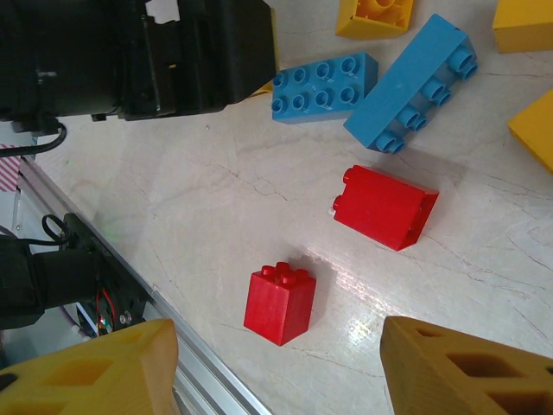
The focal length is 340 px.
For a two-finger grasp, how wide is the upright red brick at pixel (279, 303) (cm)? Tell me briefly. Answer: It's about 4.4 cm across.
the depth at the upright red brick at pixel (279, 303) (cm)? Tell me briefly. Answer: 21.0 cm from the camera.
Width of the sloped red brick at pixel (384, 205) please. [cm] Tell me briefly. Answer: I'd say 3.2 cm.
Okay, and how long is the sloped red brick at pixel (384, 205) (cm)? Tell me briefly. Answer: I'd guess 4.7 cm.
